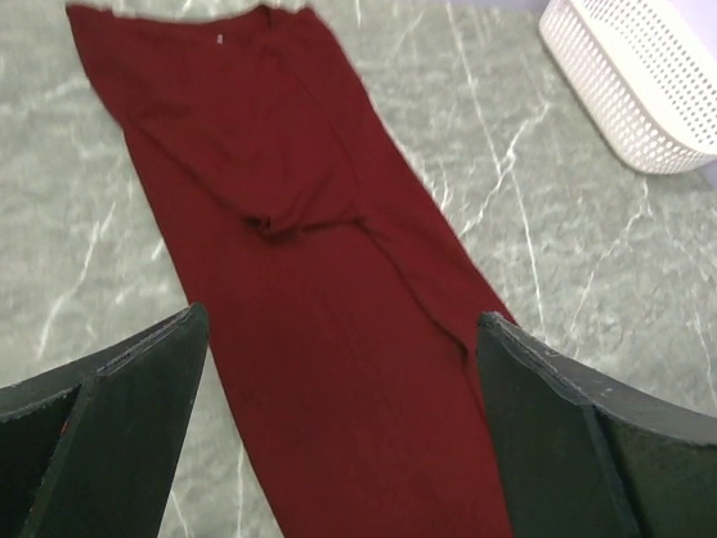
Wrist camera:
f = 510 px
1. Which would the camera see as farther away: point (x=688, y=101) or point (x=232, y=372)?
That would be point (x=688, y=101).
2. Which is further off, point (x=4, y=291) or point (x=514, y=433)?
Point (x=4, y=291) is deeper.
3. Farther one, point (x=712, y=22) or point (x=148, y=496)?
Point (x=712, y=22) lies farther out.
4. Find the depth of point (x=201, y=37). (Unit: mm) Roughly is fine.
Approximately 506 millimeters.
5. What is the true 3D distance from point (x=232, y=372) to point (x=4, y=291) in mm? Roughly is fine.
~164 millimeters
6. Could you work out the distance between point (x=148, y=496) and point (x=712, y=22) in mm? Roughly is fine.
Somewhere around 958 millimeters.
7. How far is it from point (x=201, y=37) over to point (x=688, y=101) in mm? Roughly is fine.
Straight line: 719 millimeters.
